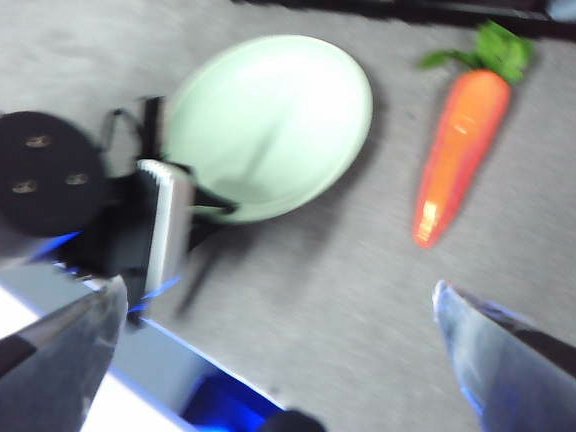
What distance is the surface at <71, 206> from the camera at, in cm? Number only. 22.0
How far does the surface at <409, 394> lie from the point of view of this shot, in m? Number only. 0.309
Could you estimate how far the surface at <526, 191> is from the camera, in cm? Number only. 33.3
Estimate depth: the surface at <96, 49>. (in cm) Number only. 57.1
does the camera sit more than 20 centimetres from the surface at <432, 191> Yes
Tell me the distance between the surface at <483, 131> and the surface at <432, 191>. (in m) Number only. 0.058
